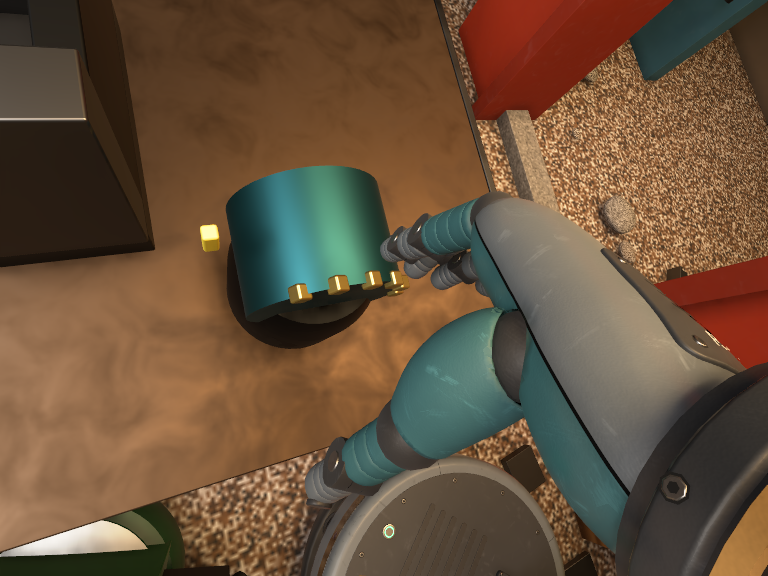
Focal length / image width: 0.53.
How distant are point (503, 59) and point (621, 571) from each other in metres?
1.25

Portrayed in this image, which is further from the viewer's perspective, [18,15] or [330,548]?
[330,548]

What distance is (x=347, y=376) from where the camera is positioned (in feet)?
1.54

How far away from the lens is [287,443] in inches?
17.04

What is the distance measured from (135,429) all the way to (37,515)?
9.3cm

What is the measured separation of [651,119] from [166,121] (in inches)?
64.26

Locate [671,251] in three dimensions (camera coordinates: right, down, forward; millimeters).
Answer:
(942, -120, 1366)

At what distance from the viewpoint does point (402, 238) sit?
19.5 cm

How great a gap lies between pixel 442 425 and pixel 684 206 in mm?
1716

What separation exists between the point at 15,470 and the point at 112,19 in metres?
0.42

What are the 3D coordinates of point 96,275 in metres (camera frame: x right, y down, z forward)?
(-0.280, -0.012, 0.406)

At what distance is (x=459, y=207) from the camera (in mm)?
154

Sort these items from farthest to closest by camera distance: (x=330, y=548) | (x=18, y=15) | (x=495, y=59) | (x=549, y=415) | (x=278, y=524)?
1. (x=495, y=59)
2. (x=278, y=524)
3. (x=330, y=548)
4. (x=18, y=15)
5. (x=549, y=415)

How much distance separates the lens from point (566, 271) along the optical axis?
0.311 feet

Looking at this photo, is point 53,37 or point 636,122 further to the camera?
point 636,122

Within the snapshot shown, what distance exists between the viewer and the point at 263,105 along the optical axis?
509mm

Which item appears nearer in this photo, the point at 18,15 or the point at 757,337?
the point at 18,15

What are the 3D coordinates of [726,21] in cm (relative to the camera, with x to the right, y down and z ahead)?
(105.7, -82.3, 128.6)

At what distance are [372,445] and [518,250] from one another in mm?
73

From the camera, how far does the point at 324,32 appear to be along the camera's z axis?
56.5 cm

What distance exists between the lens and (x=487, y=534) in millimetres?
696

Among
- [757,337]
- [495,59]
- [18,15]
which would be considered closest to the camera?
[18,15]

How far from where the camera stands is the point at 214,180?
46.8cm
